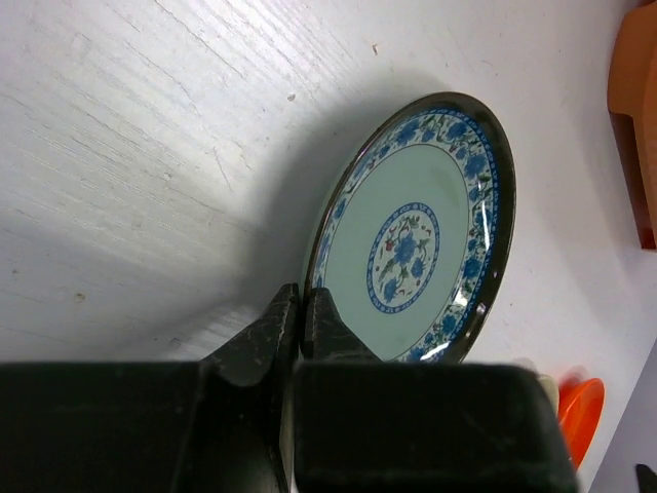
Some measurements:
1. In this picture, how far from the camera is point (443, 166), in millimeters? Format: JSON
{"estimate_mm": 185}
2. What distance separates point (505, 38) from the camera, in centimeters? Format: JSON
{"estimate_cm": 20.2}
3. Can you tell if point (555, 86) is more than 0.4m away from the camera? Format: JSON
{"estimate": false}
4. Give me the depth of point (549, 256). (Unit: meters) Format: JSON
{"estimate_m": 0.301}
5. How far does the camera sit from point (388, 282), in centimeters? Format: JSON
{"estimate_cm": 18.8}
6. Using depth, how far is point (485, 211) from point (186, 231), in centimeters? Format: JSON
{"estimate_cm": 15.4}
